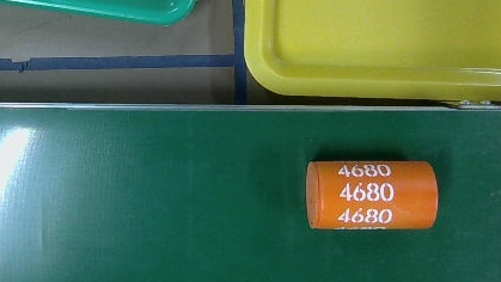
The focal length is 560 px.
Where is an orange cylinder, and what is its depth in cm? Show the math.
Position in the image: (366, 195)
Edges: (306, 194), (438, 194)
Span in the image = 438 - 306 = 132 px
Actual span ~ 8.8 cm
Depth = focal length * actual span / span in the image = 560 * 8.8 / 132 = 37.3 cm
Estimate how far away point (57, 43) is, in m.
0.460
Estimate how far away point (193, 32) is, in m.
0.458
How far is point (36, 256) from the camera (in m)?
0.408
